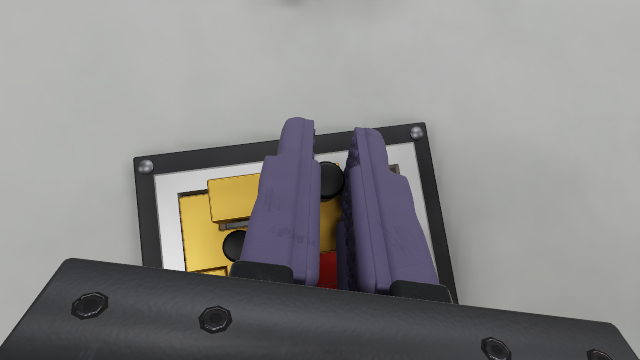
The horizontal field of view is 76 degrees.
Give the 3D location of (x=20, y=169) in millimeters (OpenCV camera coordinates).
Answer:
(-156, -5, 212)

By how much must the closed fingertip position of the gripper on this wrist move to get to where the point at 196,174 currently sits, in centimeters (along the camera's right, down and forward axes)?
(-6.4, 0.6, 4.7)

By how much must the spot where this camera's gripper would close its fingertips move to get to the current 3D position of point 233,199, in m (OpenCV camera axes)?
(-0.037, 0.017, 0.006)

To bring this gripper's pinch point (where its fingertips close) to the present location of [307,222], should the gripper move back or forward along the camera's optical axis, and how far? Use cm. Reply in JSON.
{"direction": "back", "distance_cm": 5.6}

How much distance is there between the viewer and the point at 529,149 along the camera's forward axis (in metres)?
0.24

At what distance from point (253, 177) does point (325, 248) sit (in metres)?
0.04

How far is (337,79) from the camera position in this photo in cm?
23.5

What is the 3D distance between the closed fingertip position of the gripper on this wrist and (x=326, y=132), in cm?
7.8

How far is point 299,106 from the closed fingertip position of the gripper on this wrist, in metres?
0.09

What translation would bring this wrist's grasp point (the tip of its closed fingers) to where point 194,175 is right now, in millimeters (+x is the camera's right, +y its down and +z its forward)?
(-65, 7, 46)

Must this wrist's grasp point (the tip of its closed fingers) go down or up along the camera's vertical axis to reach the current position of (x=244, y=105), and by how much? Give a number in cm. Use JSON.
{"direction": "up", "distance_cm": 3.2}

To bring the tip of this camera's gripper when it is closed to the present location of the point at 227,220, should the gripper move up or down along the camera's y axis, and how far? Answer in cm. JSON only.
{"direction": "down", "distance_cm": 2.5}

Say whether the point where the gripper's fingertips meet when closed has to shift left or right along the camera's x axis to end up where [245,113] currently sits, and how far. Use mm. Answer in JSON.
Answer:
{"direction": "left", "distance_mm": 45}

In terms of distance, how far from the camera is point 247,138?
22.5cm

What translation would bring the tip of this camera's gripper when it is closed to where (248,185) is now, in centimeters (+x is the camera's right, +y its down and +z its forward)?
(-3.1, 1.1, 0.8)

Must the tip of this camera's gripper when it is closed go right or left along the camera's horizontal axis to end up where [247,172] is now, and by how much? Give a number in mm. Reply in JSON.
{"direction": "left", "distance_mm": 39}

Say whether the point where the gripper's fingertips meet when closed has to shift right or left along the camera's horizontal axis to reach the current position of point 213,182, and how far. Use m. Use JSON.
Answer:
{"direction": "left", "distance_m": 0.045}

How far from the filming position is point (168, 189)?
0.20 m

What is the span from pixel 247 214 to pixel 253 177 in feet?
0.05

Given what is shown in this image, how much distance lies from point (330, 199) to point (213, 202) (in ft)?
0.15
